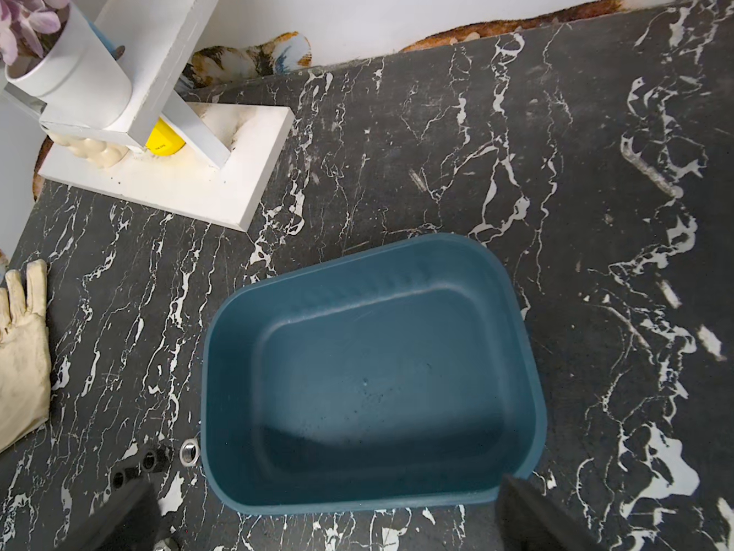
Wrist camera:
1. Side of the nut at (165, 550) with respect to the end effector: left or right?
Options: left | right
left
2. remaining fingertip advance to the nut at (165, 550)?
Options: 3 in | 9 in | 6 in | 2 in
6 in
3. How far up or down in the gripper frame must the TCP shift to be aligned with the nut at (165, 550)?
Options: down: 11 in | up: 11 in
down: 11 in
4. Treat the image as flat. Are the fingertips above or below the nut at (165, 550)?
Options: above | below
above
